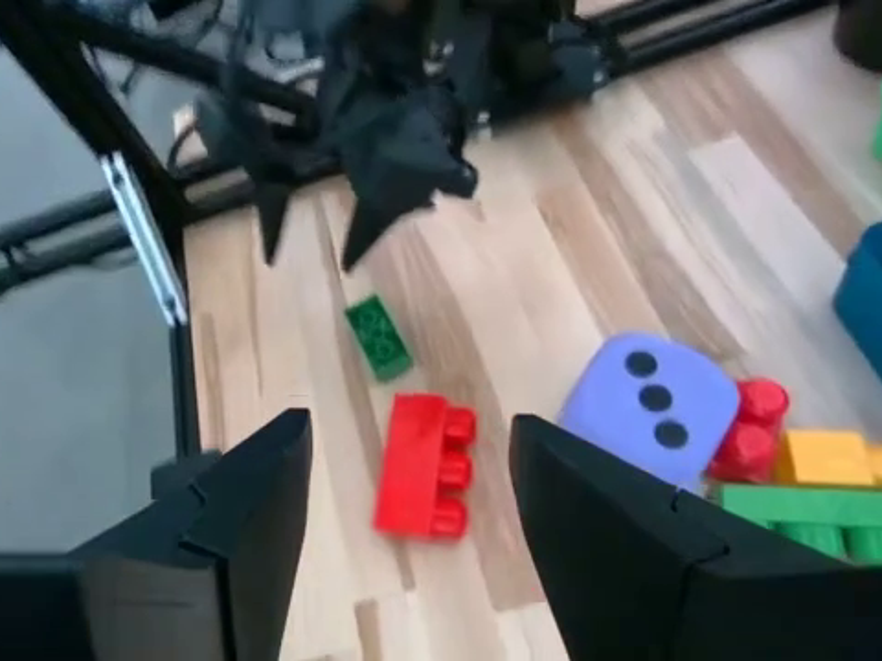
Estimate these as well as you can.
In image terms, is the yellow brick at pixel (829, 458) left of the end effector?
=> No.
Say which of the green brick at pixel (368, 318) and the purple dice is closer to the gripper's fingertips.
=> purple dice
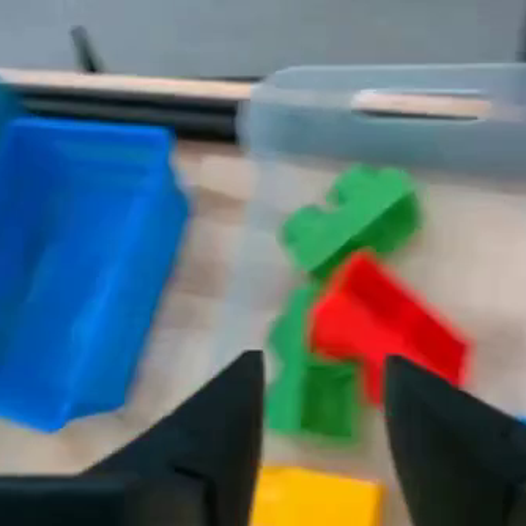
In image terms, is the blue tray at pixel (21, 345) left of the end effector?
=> Yes.
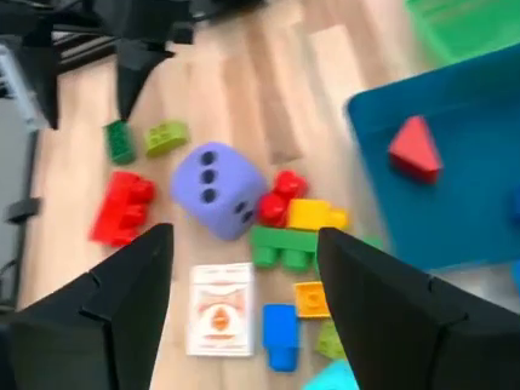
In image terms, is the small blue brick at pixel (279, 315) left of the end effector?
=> No.
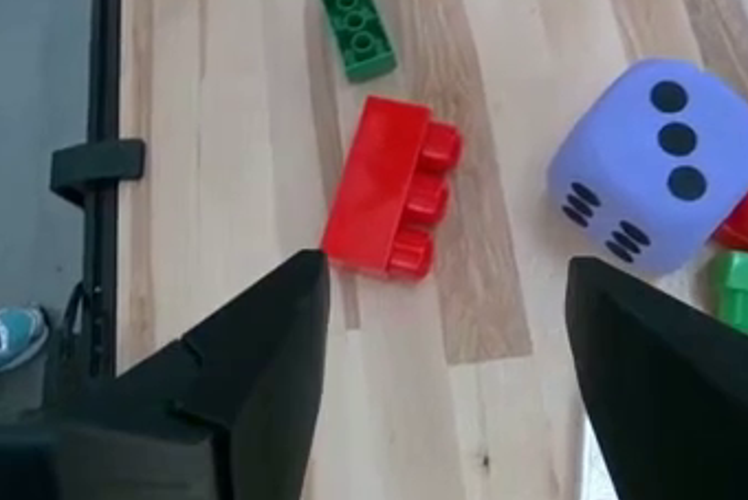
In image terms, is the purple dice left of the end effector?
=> No.
